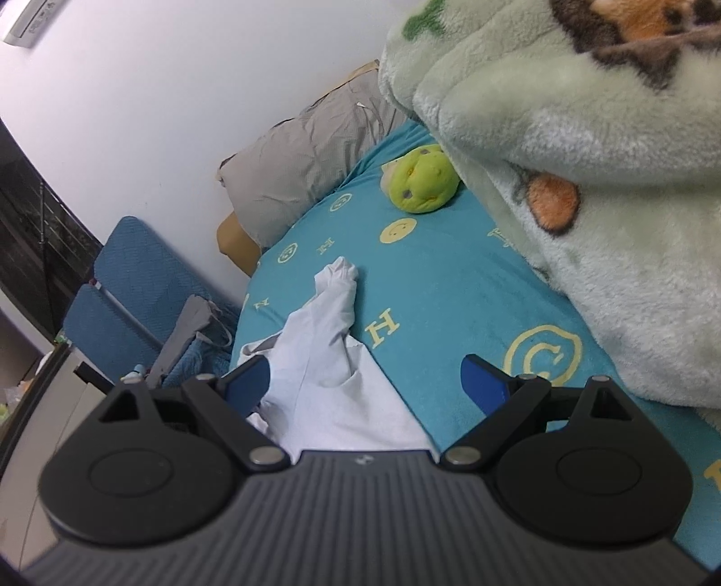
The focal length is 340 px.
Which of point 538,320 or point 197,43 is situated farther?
point 197,43

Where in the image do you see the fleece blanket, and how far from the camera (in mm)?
(586, 180), 131 mm

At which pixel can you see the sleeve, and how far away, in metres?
(333, 298), 0.470 metres

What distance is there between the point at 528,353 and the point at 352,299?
270mm

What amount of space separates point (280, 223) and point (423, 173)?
63.0 cm

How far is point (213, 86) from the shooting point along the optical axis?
98.9 cm

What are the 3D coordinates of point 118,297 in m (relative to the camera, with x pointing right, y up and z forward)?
(-1.084, -0.074, 1.177)

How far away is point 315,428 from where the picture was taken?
0.332m

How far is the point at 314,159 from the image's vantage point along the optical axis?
0.971 m

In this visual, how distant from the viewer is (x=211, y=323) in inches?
40.97

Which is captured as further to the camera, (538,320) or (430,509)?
(538,320)

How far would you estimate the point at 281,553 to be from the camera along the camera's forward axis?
33mm

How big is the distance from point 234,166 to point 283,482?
1162 mm

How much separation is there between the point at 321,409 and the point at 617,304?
302 millimetres

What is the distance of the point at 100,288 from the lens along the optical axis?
120.4 centimetres

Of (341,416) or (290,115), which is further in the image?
(290,115)

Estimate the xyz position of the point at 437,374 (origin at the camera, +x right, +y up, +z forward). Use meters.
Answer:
(0.068, -0.090, 0.307)

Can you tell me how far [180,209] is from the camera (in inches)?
45.69

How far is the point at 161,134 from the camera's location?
1.016m
